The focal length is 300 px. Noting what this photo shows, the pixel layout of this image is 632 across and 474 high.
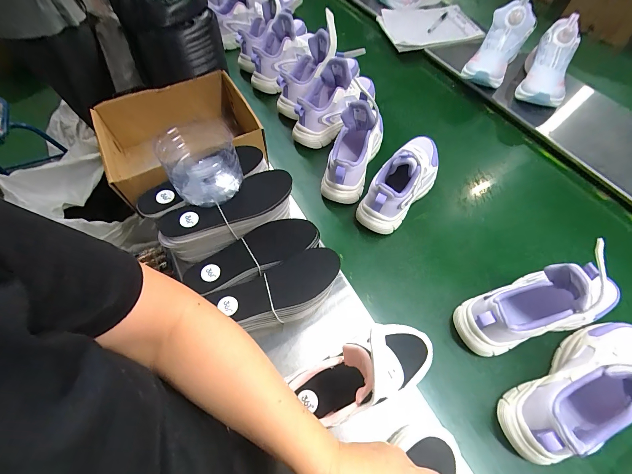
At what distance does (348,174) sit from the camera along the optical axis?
1.756 feet

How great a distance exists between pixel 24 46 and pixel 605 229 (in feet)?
5.30

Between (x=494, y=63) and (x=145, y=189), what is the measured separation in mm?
792

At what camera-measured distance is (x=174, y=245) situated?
17.48 inches

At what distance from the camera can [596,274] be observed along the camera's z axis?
357 millimetres

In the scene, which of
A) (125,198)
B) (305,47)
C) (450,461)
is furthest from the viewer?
(305,47)

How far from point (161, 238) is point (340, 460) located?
1.186 ft

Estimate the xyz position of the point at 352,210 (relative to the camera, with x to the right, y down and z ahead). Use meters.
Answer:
(0.071, -0.051, 0.584)

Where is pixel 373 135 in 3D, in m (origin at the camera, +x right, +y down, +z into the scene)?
(0.111, -0.195, 0.570)

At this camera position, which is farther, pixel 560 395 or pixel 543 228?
pixel 543 228

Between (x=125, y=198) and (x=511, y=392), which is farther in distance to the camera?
(x=125, y=198)

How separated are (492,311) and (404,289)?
145 mm

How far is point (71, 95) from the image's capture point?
0.96m

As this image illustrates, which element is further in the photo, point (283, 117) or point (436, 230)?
point (283, 117)

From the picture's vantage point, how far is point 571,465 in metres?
0.38

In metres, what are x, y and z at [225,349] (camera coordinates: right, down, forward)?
(-0.077, 0.095, 0.250)

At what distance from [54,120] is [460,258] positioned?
1930 millimetres

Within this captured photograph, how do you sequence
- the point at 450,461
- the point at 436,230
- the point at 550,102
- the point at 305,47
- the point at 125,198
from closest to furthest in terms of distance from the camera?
1. the point at 450,461
2. the point at 125,198
3. the point at 436,230
4. the point at 550,102
5. the point at 305,47

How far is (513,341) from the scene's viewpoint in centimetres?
41.6

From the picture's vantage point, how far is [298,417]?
249mm

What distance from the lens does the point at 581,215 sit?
619mm

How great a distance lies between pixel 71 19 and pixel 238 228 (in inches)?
34.94

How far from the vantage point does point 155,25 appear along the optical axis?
0.56 m
